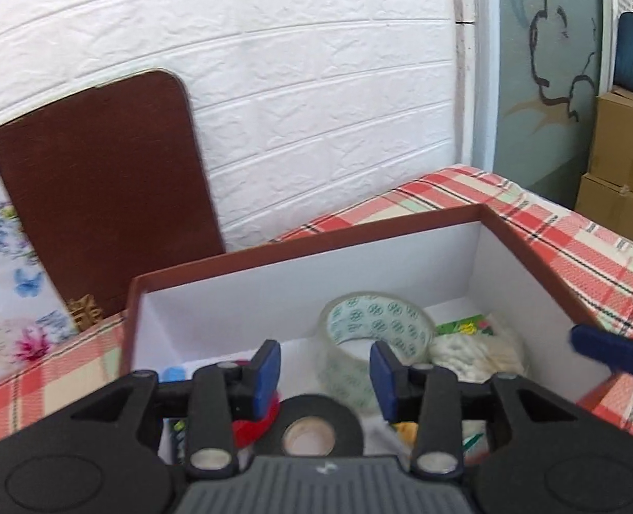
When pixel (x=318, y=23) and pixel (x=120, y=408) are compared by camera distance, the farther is pixel (x=318, y=23).
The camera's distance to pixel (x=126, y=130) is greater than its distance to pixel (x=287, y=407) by 65 mm.
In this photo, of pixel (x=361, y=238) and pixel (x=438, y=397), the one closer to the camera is pixel (x=438, y=397).
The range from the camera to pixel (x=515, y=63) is 640 mm.
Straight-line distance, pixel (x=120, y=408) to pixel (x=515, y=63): 843 mm.
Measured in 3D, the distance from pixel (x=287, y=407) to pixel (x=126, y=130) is 288 mm.
